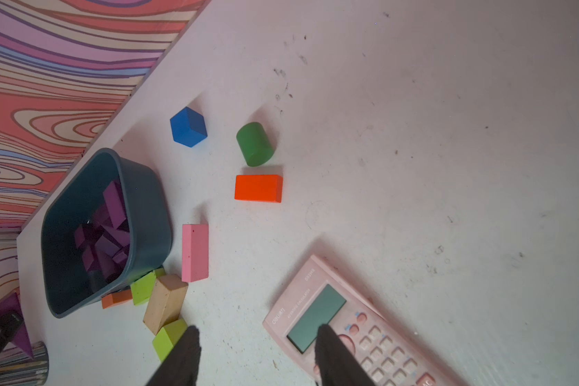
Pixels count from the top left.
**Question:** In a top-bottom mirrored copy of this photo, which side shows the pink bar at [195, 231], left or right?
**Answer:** Left

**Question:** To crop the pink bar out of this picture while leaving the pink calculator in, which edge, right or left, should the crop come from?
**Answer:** Left

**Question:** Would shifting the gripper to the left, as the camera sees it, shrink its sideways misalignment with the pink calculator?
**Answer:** No

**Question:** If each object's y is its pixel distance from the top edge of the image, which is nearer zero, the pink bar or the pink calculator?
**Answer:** The pink bar

